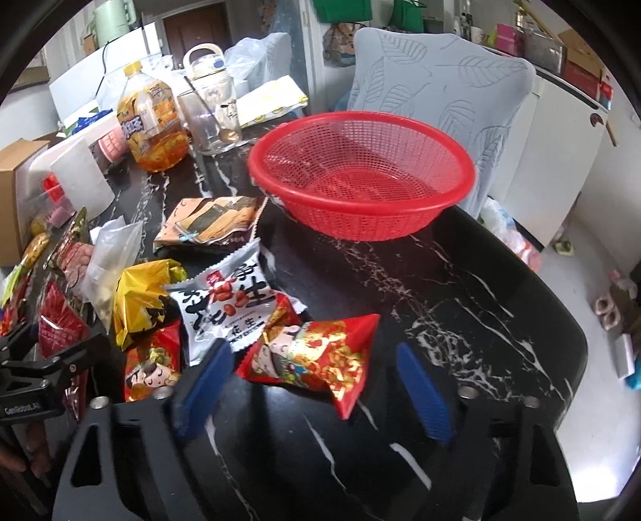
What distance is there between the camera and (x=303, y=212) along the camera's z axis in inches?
6.29

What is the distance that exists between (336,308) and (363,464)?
0.10m

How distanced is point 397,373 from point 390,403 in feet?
0.06

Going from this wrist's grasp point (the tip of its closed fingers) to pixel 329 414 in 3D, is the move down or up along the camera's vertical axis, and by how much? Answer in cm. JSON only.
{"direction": "down", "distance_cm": 3.8}

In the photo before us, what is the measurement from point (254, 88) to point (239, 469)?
0.79 meters

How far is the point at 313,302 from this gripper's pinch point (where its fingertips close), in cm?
3.4

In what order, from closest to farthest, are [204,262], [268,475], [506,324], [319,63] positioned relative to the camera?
[268,475], [506,324], [204,262], [319,63]

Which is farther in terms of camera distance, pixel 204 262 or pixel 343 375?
pixel 204 262

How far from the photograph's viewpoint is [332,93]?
64.33 inches

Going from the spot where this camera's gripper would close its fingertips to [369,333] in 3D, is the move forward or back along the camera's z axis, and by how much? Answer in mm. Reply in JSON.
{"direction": "back", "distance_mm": 18}

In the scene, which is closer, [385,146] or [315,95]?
[385,146]

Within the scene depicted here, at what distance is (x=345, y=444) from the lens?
0.344 feet

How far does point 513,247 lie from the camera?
98.7 centimetres

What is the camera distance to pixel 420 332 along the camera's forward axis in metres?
0.14

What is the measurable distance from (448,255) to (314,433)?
0.15 metres

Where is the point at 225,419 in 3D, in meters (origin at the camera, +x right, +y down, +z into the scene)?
(-0.051, 0.082, 0.115)

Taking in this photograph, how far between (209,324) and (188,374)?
52mm

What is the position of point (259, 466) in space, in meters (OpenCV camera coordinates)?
(-0.030, 0.102, 0.099)

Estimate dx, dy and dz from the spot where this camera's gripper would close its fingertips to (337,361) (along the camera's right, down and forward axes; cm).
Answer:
(0.9, 0.2, -2.6)

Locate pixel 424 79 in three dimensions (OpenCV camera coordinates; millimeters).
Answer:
(228, -405, 356)

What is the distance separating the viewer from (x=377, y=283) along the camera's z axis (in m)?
0.16

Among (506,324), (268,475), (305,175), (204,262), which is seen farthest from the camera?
(305,175)

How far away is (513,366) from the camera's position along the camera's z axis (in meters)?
0.11

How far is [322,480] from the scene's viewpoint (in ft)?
0.30

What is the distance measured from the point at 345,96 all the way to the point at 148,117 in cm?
144.8

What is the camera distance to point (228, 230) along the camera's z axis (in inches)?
6.83

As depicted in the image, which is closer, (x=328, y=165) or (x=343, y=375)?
(x=343, y=375)
